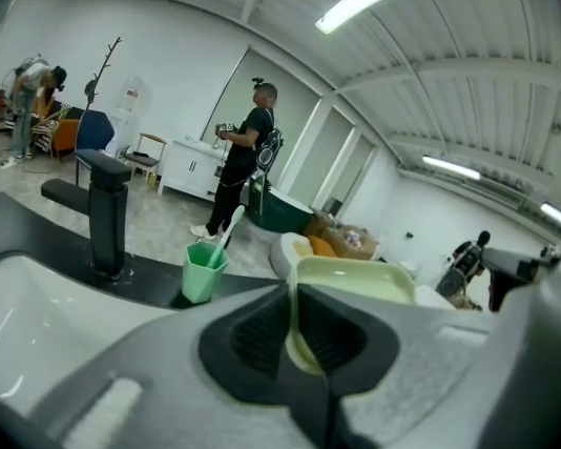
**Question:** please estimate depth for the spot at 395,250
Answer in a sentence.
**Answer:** The spot at 395,250 sits about 3.64 m away.

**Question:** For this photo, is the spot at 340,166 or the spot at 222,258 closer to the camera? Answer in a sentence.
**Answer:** The spot at 222,258 is in front.

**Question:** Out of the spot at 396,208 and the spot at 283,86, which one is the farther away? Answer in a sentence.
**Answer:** That would be the spot at 396,208.

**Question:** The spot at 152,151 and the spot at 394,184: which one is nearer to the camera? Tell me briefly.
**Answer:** The spot at 152,151.

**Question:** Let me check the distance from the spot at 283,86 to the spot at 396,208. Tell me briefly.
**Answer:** About 4.08 m apart.

